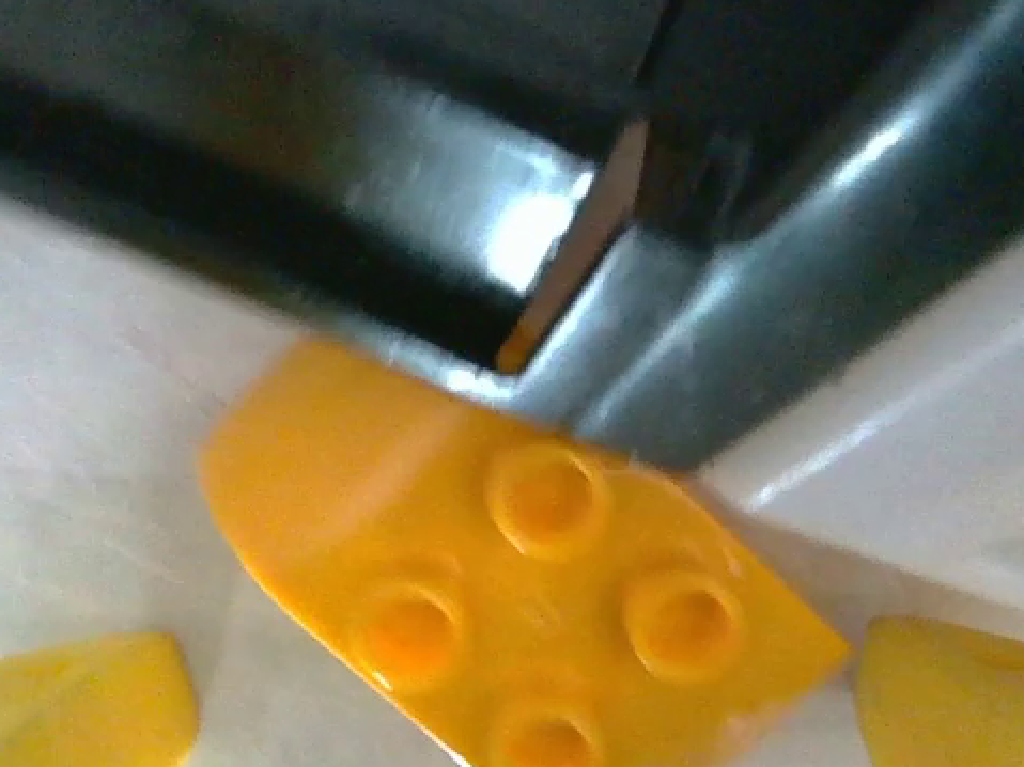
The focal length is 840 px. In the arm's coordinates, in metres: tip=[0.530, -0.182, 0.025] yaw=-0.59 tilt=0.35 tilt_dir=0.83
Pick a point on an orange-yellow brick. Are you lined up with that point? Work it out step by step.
Orange-yellow brick: pixel (518, 631)
Where the gripper would land: (512, 662)
Gap right in the picture ≈ 0.000 m
Gap up in the picture ≈ 0.007 m
Picture right, in the arm's axes = (cos(yaw), sin(yaw)) = (cos(-0.59), sin(-0.59)) = (0.831, -0.556)
Picture up, in the arm's axes = (-sin(yaw), cos(yaw)) = (0.556, 0.831)
Move = gap right * picture right + gap up * picture up = 0.000 * (0.831, -0.556) + 0.007 * (0.556, 0.831) = (0.004, 0.006) m
Target = tip + move = (0.530, -0.182) + (0.004, 0.006) = (0.534, -0.176) m
Distance to move = sqrt(0.004^2 + 0.006^2) = 0.007 m
Lined up (within 0.02 m)? 0.007 < 0.02, so yes
